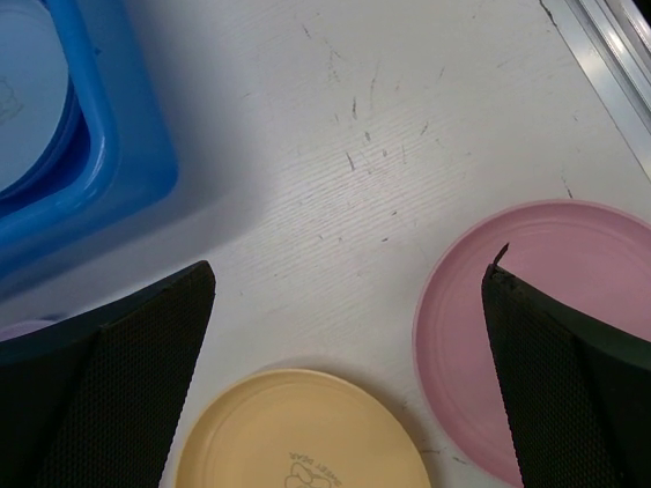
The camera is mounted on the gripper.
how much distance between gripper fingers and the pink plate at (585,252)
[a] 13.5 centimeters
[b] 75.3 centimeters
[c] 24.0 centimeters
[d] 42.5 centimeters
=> [c] 24.0 centimeters
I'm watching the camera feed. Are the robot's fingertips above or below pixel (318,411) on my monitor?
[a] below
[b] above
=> [b] above
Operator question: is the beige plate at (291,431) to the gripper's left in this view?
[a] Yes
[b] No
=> [a] Yes
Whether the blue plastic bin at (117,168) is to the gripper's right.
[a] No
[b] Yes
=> [a] No
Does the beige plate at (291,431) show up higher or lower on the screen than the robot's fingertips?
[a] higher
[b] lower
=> [b] lower
